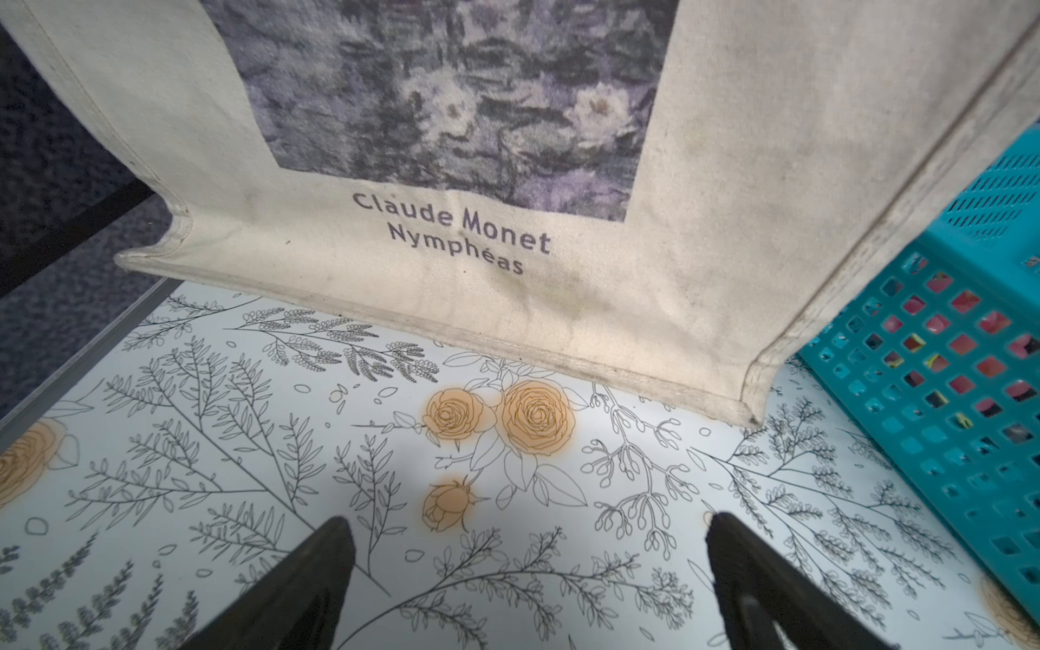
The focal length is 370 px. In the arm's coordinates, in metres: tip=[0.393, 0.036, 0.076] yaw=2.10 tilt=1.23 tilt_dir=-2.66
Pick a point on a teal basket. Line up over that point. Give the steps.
Teal basket: at (926, 357)
Spot straight below the gripper: (505, 583)
Gap right in the image ≈ 0.192 m
Gap up in the image ≈ 0.079 m
Image right, in the arm's axes = (cos(yaw), sin(yaw)) = (cos(2.10), sin(2.10)) = (-0.505, 0.863)
Image up, in the arm's axes = (-sin(yaw), cos(yaw)) = (-0.863, -0.505)
Move = gap right × image right + gap up × image up = 0.192 × (-0.505, 0.863) + 0.079 × (-0.863, -0.505) = (-0.165, 0.126) m
Goal = tip + move = (0.393, 0.036) + (-0.165, 0.126) = (0.228, 0.162) m
Distance to move = √((-0.165)² + 0.126²) = 0.208 m
Lined up to begin with (within 0.02 m)? 0.208 ≥ 0.02, so no
